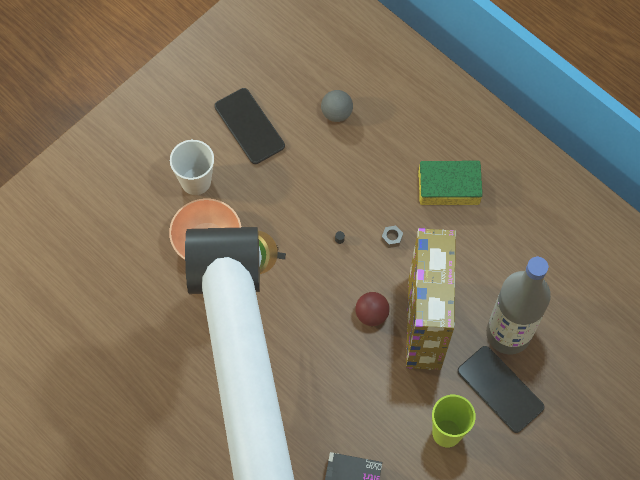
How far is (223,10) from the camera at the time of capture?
242.1 centimetres

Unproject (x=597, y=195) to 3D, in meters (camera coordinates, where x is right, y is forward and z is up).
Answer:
(0.483, 2.281, 0.077)

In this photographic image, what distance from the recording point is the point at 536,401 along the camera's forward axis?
212.9cm

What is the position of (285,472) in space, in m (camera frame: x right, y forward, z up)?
(-0.041, 1.573, -0.279)

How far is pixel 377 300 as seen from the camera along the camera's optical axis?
7.034ft

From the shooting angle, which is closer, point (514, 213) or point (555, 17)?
point (514, 213)

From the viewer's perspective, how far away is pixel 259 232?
6.566 feet

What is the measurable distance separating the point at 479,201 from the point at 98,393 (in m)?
0.721

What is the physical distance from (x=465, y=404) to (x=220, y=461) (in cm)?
40.2

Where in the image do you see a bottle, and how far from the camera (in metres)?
(519,308), 1.987 metres

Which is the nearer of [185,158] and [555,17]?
[185,158]

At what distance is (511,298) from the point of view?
1988 mm

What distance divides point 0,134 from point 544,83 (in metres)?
1.361

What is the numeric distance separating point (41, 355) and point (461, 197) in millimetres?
754

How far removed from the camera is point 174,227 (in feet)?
7.273

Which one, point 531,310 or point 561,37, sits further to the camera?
point 561,37

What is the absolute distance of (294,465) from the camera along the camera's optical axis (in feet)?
6.869

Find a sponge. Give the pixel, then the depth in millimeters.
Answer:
[450, 183], 2247 millimeters

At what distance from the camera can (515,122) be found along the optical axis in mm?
2335
